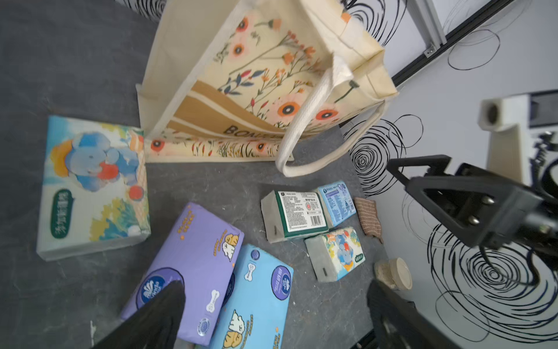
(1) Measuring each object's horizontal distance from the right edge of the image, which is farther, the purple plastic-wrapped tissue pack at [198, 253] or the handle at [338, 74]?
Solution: the purple plastic-wrapped tissue pack
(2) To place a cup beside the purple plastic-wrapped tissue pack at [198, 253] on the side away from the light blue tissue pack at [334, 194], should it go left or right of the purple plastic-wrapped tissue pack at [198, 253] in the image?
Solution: left
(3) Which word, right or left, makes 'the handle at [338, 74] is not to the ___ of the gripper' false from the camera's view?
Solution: right
